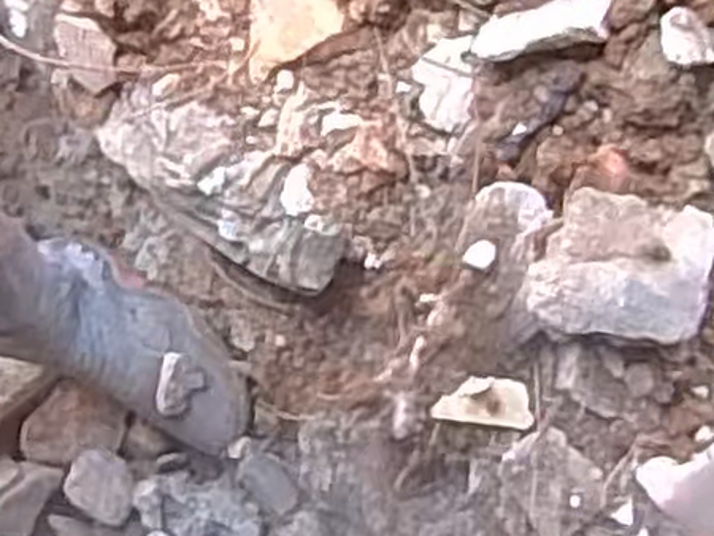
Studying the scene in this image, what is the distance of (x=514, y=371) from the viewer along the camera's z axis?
0.776 m

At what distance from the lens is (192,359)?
3.264 ft

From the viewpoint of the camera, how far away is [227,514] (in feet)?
3.292

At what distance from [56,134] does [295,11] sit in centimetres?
32.6

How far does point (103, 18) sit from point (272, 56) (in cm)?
14.6

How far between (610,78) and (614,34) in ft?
0.093

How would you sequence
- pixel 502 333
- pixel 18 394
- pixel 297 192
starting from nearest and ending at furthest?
pixel 502 333 → pixel 297 192 → pixel 18 394

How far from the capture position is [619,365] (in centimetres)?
73.8

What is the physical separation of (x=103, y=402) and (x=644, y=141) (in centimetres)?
58.8

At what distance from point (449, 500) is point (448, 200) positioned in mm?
225

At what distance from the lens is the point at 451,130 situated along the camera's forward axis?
0.775 meters

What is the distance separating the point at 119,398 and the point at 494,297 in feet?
1.394

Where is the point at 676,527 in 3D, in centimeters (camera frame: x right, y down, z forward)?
(21.6, 17.5, 73.2)

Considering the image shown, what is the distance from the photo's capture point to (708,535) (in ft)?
2.399

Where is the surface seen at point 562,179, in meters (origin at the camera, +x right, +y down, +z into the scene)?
(0.138, -0.059, 0.736)

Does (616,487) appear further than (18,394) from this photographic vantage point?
No

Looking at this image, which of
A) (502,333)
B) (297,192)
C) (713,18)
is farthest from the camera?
(297,192)

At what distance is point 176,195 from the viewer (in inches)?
35.32

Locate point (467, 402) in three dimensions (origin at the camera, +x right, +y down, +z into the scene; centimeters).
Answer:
(7.7, 9.3, 77.0)

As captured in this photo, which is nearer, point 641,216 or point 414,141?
point 641,216

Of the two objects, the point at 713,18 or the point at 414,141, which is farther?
the point at 414,141

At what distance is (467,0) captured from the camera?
0.778 m

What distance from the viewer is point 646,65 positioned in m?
0.698
